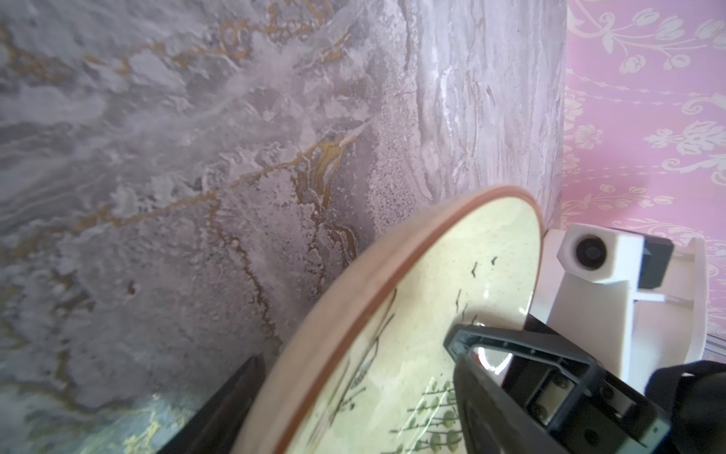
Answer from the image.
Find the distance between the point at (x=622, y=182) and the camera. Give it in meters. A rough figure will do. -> about 0.47 meters
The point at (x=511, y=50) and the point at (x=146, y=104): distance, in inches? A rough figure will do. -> about 10 inches
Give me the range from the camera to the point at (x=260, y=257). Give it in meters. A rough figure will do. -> about 0.10 meters
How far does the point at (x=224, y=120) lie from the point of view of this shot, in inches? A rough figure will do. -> about 3 inches
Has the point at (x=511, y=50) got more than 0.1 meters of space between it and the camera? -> yes
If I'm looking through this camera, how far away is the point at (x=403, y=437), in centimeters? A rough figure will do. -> about 14 centimeters
